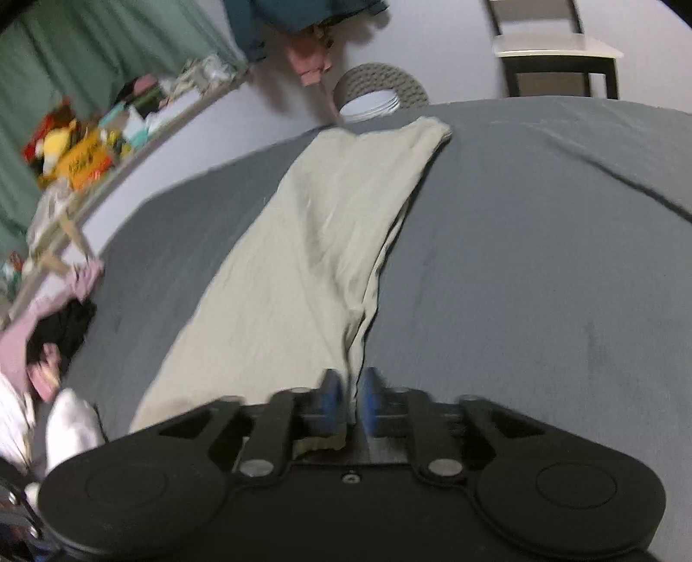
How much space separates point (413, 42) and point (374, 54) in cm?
20.0

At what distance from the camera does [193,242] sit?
426mm

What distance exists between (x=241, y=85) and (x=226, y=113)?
0.556 ft

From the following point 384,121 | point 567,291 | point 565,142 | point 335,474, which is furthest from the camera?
point 384,121

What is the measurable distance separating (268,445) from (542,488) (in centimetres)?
5.7

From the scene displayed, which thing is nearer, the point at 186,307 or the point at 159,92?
the point at 186,307

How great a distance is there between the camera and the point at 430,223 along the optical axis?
0.244 m

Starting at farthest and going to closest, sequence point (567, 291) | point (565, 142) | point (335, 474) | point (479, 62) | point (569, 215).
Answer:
1. point (479, 62)
2. point (565, 142)
3. point (569, 215)
4. point (567, 291)
5. point (335, 474)

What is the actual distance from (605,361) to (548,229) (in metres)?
0.104

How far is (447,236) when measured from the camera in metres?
0.228

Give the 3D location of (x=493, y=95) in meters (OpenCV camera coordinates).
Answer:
(0.648, -0.943, 1.160)

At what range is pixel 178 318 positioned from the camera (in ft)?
1.045

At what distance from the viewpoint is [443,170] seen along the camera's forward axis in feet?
0.922

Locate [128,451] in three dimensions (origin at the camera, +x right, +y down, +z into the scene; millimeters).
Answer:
(-50, 34, 53)

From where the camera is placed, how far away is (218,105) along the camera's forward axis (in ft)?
3.395

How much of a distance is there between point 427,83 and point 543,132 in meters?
1.308

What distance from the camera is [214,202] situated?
0.486m

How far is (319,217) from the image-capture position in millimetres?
285

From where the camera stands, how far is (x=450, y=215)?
0.241 meters

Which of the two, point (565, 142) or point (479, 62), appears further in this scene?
point (479, 62)

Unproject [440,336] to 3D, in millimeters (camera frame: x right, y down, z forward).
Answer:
(51, 21, 183)

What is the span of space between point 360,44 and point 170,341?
1515 mm

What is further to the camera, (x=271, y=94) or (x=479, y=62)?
(x=271, y=94)
